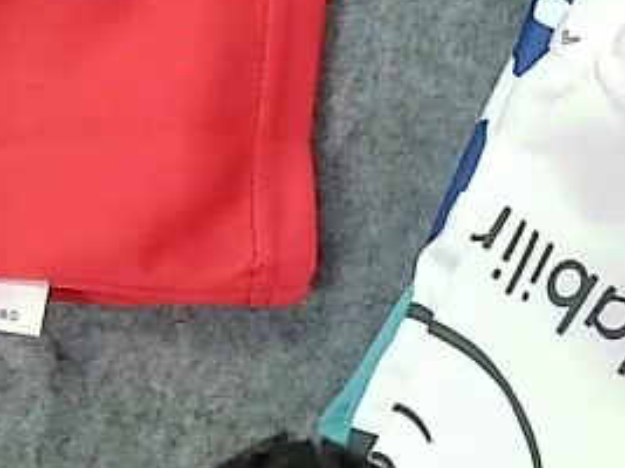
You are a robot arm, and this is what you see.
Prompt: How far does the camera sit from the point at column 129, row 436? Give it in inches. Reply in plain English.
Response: Seen from the camera, the point at column 129, row 436 lies at a depth of 11.6 inches.

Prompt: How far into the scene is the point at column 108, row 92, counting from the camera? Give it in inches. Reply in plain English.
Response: In camera coordinates, the point at column 108, row 92 has a depth of 11.1 inches.

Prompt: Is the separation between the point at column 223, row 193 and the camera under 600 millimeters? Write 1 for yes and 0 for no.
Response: 1

